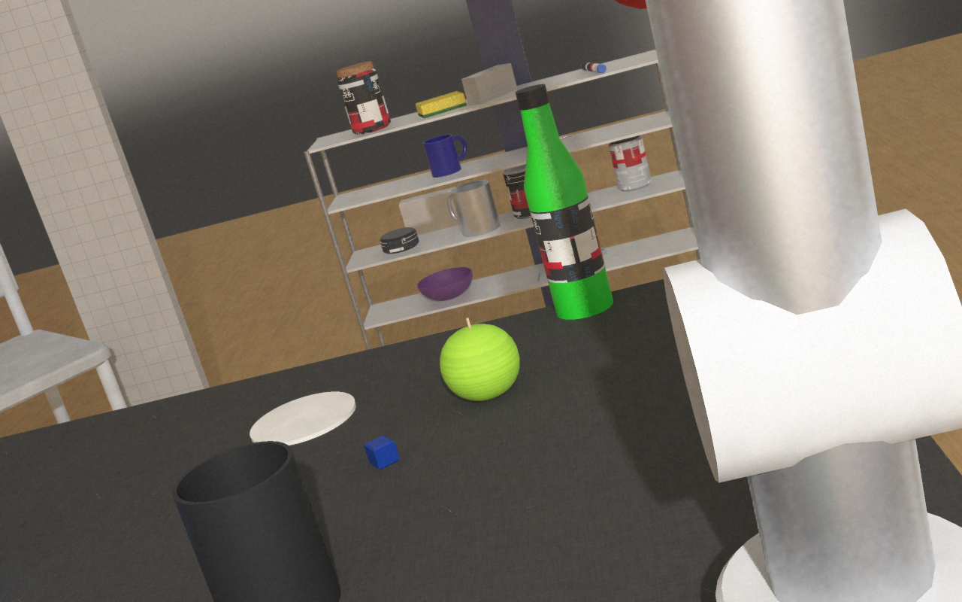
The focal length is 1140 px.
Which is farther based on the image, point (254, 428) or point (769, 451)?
point (254, 428)

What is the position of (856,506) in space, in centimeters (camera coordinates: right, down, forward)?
(17.4, 9.5, 52.8)

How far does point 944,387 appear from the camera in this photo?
0.498 meters

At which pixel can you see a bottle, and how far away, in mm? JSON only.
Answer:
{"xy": [561, 214], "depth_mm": 1109}

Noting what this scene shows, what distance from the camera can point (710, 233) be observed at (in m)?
0.511

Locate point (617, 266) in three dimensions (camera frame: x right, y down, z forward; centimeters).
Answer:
(29.9, -7.7, 249.5)

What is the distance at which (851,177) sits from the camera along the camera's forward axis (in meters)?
0.488

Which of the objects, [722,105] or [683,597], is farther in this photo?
[683,597]

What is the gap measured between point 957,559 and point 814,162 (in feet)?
0.766

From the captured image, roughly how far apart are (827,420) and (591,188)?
3.913m

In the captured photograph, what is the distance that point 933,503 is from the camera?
27.00 inches

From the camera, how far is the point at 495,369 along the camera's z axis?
97.9cm

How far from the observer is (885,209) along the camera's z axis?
3.250 metres

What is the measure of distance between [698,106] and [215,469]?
17.25 inches

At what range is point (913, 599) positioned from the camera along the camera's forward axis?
550 millimetres

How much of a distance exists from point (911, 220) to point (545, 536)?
352mm

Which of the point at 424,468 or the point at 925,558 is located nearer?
the point at 925,558

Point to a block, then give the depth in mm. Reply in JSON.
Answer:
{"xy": [382, 452], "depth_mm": 931}

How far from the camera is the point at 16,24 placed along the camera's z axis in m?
2.214
